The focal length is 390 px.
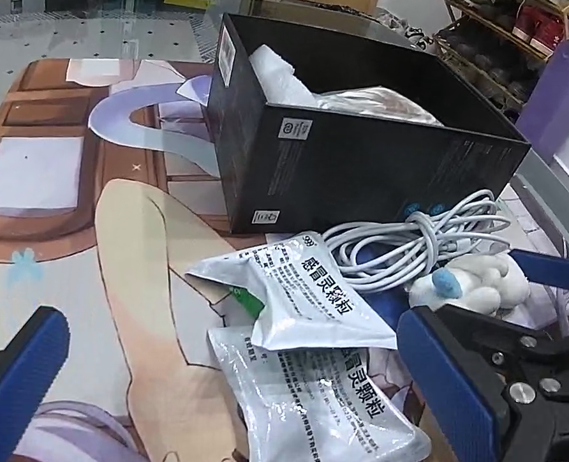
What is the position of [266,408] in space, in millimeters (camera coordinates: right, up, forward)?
(-5, -65, 133)

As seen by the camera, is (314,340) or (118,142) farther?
(118,142)

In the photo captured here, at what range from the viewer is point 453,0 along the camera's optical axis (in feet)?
4.837

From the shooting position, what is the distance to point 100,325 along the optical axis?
5.56 inches

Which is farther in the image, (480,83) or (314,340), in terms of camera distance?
(480,83)

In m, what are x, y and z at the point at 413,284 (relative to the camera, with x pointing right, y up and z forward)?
(0.064, -0.027, 0.185)

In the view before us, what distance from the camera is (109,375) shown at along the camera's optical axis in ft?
0.424

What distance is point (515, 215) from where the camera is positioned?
0.947 feet

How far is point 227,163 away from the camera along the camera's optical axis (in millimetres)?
200

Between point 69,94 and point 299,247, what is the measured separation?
0.198 m

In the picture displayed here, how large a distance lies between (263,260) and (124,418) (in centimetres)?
9.2

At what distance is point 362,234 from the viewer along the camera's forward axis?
0.667 feet

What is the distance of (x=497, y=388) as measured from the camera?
0.074 meters

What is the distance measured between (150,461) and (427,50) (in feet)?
6.906

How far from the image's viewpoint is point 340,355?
155 millimetres

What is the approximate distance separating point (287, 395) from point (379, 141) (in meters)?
0.114

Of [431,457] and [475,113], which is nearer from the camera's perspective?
[431,457]
